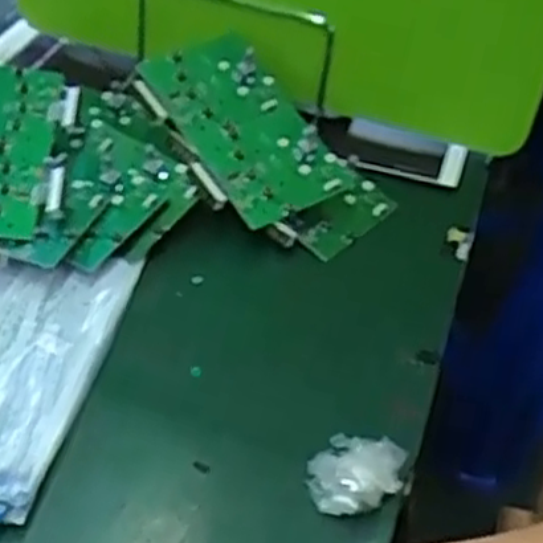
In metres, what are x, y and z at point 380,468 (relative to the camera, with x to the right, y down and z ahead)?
(0.052, 0.093, 0.451)

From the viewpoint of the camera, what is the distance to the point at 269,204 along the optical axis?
0.602 meters

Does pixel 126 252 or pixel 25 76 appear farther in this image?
pixel 25 76

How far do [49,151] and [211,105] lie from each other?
115mm

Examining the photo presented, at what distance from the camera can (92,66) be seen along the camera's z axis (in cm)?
78.5

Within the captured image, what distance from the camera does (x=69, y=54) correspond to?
792 millimetres

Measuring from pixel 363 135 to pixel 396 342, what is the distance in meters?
0.222

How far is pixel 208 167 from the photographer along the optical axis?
610 millimetres

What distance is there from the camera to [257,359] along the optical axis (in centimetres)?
52.5

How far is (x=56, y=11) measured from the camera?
2.811ft

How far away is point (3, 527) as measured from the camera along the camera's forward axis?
42.5cm

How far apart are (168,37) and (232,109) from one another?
0.629ft

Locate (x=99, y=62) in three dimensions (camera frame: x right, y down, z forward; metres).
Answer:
(-0.144, -0.175, 0.779)

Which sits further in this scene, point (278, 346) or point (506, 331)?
point (506, 331)

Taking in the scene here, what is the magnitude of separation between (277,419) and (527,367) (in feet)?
2.930

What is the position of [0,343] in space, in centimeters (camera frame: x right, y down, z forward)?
(-14.7, 3.9, 50.1)

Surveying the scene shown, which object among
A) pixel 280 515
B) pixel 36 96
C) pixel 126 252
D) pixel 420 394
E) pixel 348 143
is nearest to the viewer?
pixel 280 515

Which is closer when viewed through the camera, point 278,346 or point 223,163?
point 278,346

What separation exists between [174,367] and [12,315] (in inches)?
3.80

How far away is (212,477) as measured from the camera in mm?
461

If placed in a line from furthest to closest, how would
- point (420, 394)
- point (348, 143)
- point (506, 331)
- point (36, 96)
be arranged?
point (506, 331) > point (348, 143) > point (36, 96) > point (420, 394)

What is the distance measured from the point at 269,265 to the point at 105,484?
0.611 ft

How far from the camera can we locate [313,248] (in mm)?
600
